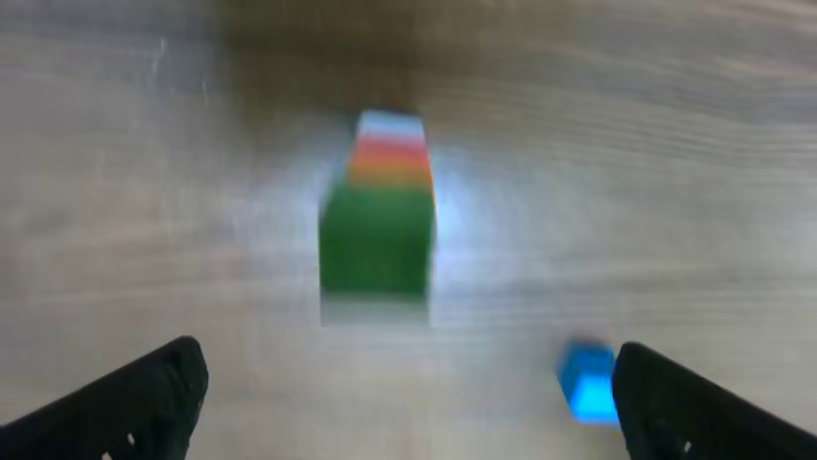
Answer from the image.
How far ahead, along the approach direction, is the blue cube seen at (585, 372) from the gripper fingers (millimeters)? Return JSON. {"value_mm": 86}
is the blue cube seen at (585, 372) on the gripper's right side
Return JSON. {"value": true}
